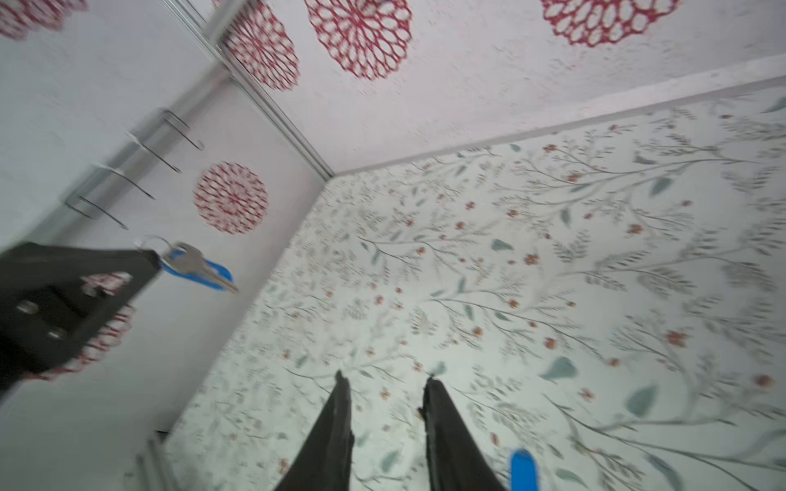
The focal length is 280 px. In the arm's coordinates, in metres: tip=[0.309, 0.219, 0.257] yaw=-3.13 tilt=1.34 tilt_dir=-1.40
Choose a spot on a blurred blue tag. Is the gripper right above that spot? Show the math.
Blurred blue tag: at (523, 469)
Where the gripper would land: (546, 488)
Gap right in the image ≈ -0.014 m
Gap up in the image ≈ 0.012 m
Image right, in the arm's axes = (cos(yaw), sin(yaw)) = (cos(-3.13), sin(-3.13)) = (-1.000, -0.012)
Image up, in the arm's axes = (-sin(yaw), cos(yaw)) = (0.012, -1.000)
Move = gap right · image right + gap up · image up = -0.014 · (-1.000, -0.012) + 0.012 · (0.012, -1.000) = (0.014, -0.012) m
Target = tip + move = (0.309, 0.219) + (0.014, -0.012) = (0.323, 0.207) m
Distance to move = √(0.014² + (-0.012)²) = 0.018 m
Lined up (within 0.02 m)? 0.018 < 0.02, so yes
